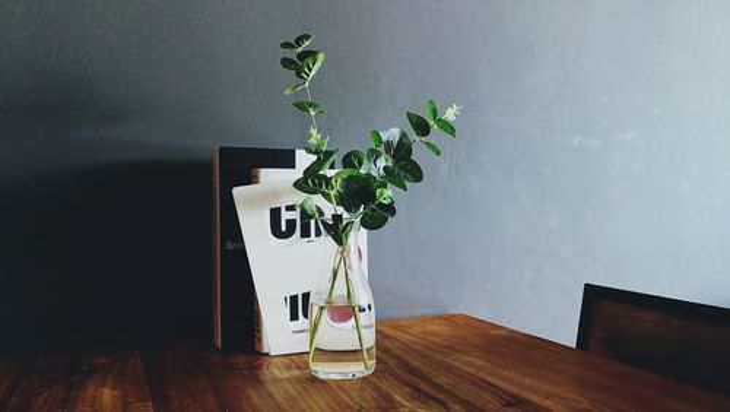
Operator: Based on this photo, what's the distance between the clear glass bottle vase at (343, 317) and the book spine at (216, 249)?
Robot: Around 18.8 cm.
Operator: Based on this photo, what's the distance between the eucalyptus plant at (356, 171) and the white book cover at (283, 257)?
Robot: Around 14.5 cm.
Operator: Decide: the clear glass bottle vase at (343, 317) or the eucalyptus plant at (356, 171), larger in actual size.
Robot: The eucalyptus plant.
Operator: In this image, is the clear glass bottle vase at (343, 317) narrower than 10 cm?
Robot: Yes.
